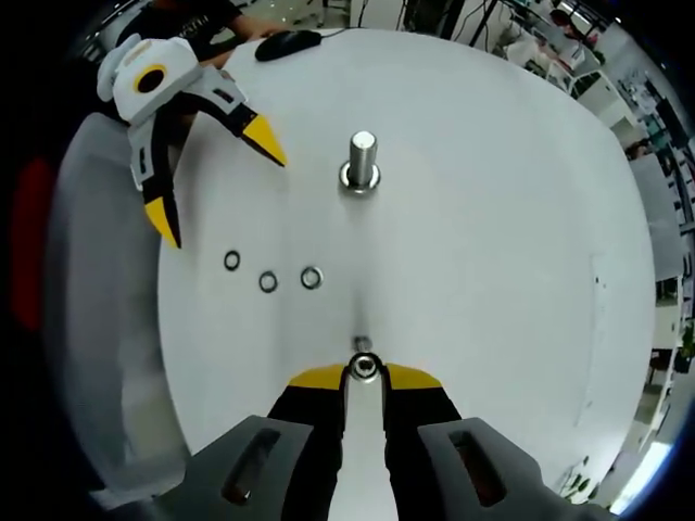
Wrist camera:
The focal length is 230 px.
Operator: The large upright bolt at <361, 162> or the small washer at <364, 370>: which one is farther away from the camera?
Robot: The large upright bolt.
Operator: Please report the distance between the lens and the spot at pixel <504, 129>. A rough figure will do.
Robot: About 22 centimeters.
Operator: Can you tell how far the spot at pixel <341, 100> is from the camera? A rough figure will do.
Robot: About 22 centimeters.
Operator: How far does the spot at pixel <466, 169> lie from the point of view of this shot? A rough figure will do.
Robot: About 21 centimeters.
